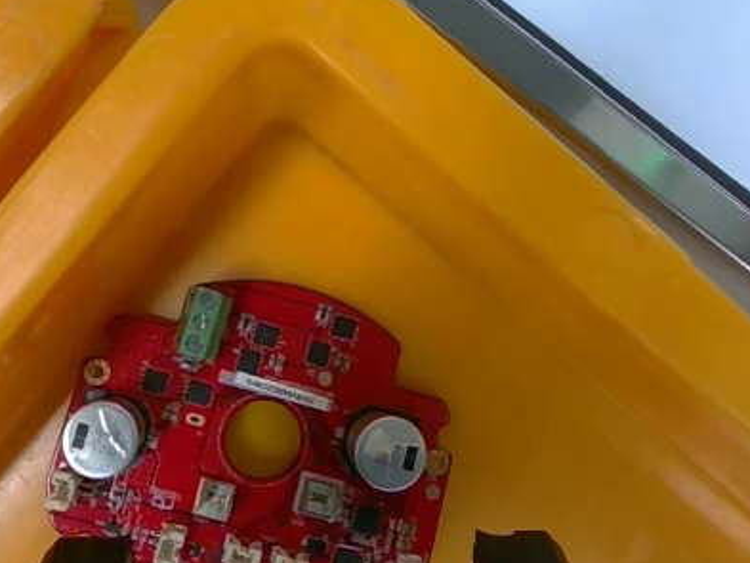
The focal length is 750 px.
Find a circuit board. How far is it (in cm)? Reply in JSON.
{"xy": [254, 499], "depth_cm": 17.5}
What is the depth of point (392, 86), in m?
0.12
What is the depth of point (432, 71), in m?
0.12
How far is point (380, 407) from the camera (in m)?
0.18
